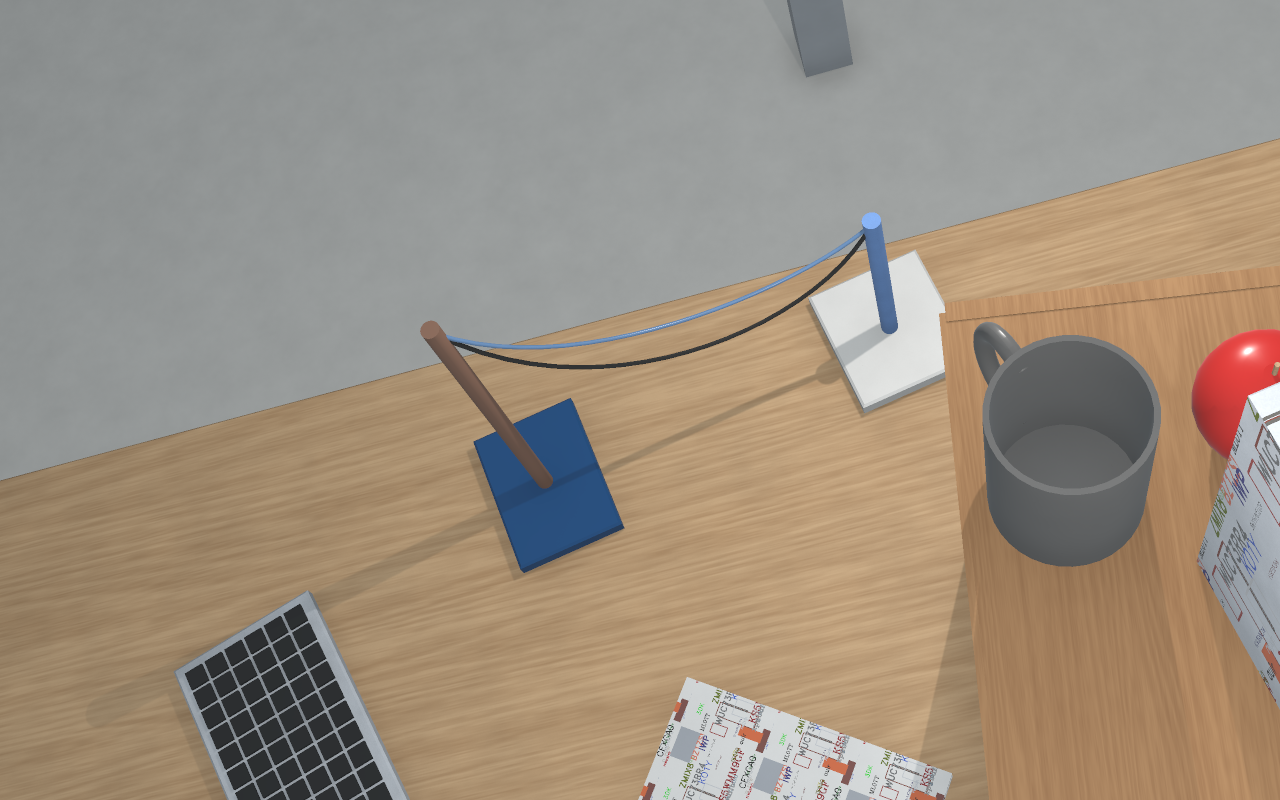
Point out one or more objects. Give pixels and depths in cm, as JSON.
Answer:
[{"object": "mug", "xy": [1065, 441], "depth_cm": 84.0}]

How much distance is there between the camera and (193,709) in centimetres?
134.9

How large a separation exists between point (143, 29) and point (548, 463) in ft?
4.735

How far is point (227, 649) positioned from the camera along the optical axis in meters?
1.361

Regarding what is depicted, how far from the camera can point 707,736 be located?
4.112 ft

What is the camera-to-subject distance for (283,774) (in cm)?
130.8

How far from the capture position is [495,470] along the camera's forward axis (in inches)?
54.13

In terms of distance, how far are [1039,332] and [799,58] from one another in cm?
141.0

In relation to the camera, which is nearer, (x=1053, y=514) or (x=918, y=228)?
(x=1053, y=514)

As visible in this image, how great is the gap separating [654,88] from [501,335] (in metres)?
0.409

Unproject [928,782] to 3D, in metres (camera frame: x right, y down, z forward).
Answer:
(0.212, 0.281, 1.206)

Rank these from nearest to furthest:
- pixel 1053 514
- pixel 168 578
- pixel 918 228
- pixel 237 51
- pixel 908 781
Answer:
1. pixel 1053 514
2. pixel 908 781
3. pixel 168 578
4. pixel 918 228
5. pixel 237 51

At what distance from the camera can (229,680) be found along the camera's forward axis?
134.9 centimetres

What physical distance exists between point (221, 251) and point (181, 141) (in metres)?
0.208

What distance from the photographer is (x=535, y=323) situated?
214.2cm

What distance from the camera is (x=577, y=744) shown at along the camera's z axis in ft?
4.212

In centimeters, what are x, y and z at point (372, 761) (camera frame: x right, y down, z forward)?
(-21.2, 28.6, 129.9)

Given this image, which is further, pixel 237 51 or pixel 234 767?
pixel 237 51
